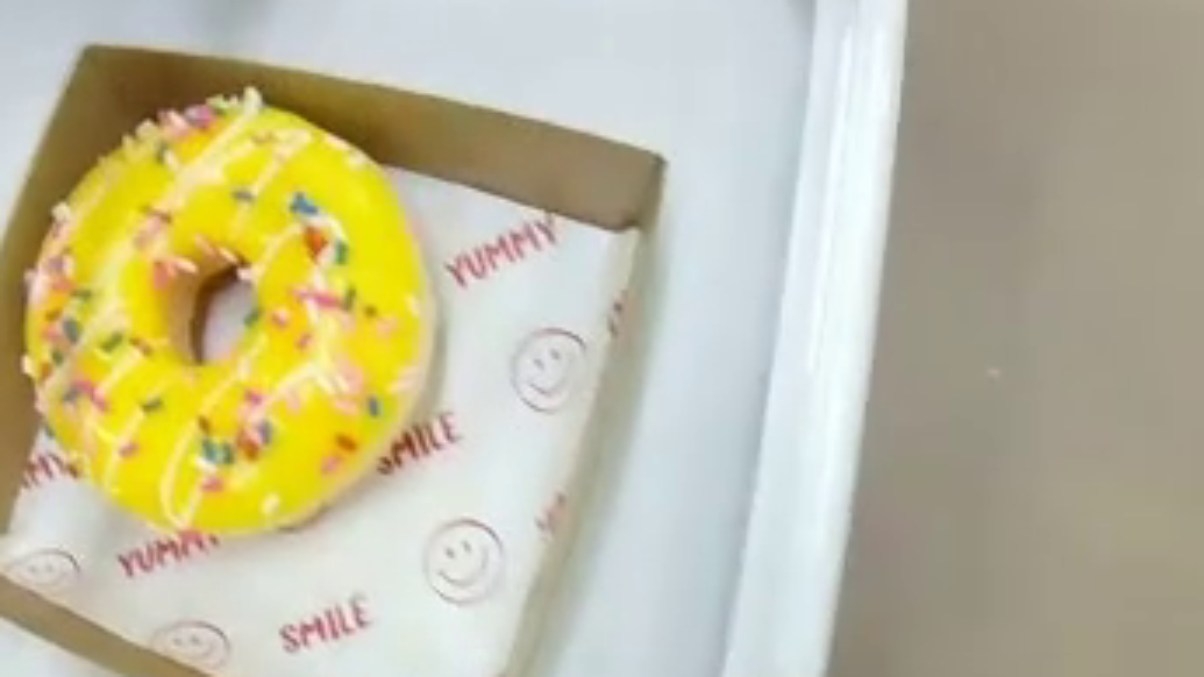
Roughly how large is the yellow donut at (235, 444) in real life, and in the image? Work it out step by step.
Physical size ≈ 8.9 cm
Edges: (70, 458), (387, 184)
Size in pixels = √((387 - 70)² + (458 - 184)²) = 419 px
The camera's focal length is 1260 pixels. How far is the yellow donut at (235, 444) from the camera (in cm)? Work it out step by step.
Depth = focal length · physical size / size in pixels = 1260 · 8.9 / 419 = 26.8 cm
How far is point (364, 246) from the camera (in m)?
0.250
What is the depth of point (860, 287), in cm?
23.4
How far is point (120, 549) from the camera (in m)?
0.287
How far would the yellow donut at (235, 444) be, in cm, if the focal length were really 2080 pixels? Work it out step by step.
Depth = focal length · physical size / size in pixels = 2080 · 8.9 / 419 = 44.2 cm
